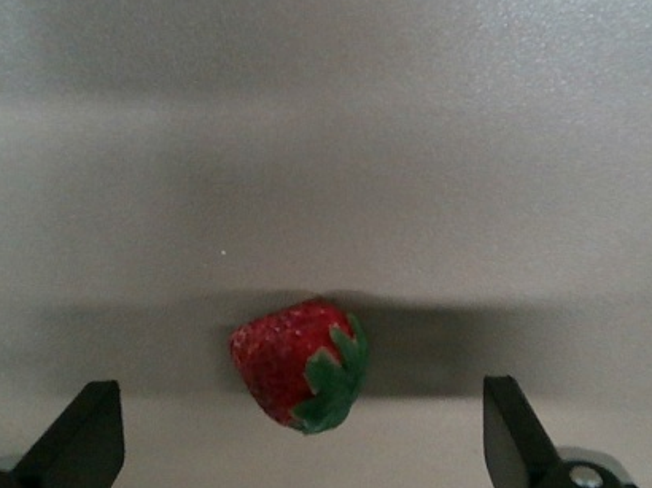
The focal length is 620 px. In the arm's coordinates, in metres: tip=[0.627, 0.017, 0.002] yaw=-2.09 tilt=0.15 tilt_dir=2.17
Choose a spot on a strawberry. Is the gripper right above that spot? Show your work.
Strawberry: pixel (299, 364)
Going straight down, the gripper lands at: (303, 390)
Error right in the image ~ 0.000 m
Error up in the image ~ 0.014 m
Image right, in the arm's axes = (cos(yaw), sin(yaw)) = (cos(-2.09), sin(-2.09)) = (-0.496, -0.868)
Image up, in the arm's axes = (-sin(yaw), cos(yaw)) = (0.868, -0.496)
Move = error right * image right + error up * image up = 0.000 * (-0.496, -0.868) + 0.014 * (0.868, -0.496) = (0.012, -0.007) m
Goal = tip + move = (0.627, 0.017) + (0.012, -0.007) = (0.639, 0.010) m
Distance to move = sqrt(0.012**2 + (-0.007)**2) = 0.014 m
Lined up (within 0.02 m)? 0.014 < 0.02, so yes
